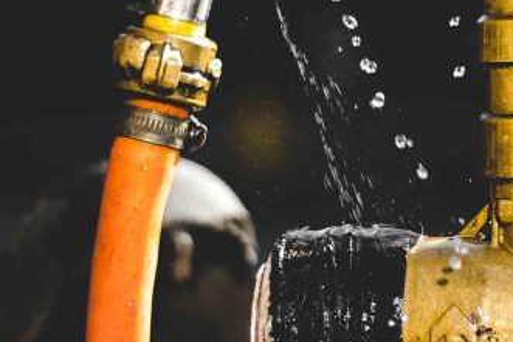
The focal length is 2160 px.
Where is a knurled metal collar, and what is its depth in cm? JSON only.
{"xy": [166, 67], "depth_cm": 76.1}
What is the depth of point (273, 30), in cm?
100.0
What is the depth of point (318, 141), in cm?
102.5
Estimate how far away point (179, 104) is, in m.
0.769
